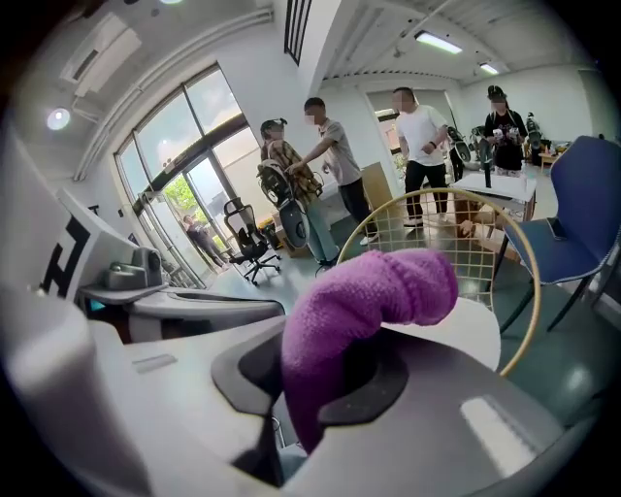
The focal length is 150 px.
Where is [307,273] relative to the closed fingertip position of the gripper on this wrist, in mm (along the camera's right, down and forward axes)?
(-73, 264, 1600)

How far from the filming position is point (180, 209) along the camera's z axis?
258.1 centimetres

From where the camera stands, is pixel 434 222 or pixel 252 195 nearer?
pixel 434 222

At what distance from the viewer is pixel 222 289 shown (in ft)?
7.737

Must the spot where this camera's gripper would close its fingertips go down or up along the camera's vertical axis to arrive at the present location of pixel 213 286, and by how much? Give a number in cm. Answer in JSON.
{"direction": "down", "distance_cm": 79.4}

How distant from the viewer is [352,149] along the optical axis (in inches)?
95.58

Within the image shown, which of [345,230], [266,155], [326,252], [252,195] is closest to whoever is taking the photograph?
[266,155]

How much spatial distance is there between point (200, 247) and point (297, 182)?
312.3 cm

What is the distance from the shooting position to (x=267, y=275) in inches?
83.30

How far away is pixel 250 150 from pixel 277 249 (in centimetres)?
202.0

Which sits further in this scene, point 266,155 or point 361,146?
point 361,146

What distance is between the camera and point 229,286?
234.6 cm

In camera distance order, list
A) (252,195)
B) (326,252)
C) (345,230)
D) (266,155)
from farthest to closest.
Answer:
1. (252,195)
2. (345,230)
3. (326,252)
4. (266,155)

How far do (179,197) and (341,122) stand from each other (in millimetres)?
3660

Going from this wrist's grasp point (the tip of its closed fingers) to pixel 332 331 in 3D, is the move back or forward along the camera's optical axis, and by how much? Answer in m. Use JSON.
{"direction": "back", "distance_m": 0.049}

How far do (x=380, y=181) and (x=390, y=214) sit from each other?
2.754 ft

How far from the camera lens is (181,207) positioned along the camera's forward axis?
257.1cm

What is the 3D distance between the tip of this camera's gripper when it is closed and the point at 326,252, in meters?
1.520

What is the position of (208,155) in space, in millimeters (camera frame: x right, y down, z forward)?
(-2095, -1795, 2270)

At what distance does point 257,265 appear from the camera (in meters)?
2.112

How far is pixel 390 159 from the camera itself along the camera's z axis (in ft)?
8.526

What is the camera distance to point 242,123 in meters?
2.168

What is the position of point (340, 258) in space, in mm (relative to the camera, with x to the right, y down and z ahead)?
(86, 41, 476)

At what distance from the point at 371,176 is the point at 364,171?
0.173 meters

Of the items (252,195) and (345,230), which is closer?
(345,230)

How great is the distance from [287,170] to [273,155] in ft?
0.621

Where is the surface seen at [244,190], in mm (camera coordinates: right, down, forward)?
(-1389, -1105, 2662)
